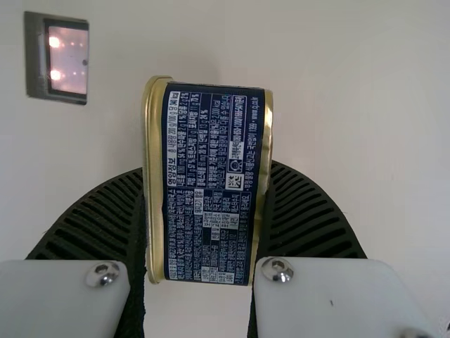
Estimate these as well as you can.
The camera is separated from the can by 10 centimeters.
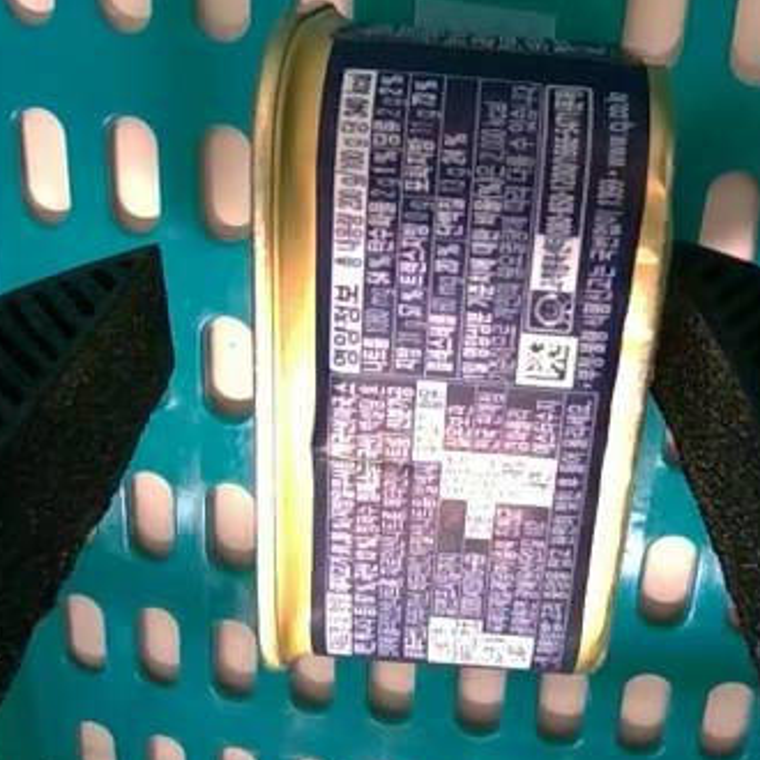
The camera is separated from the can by 12 centimeters.
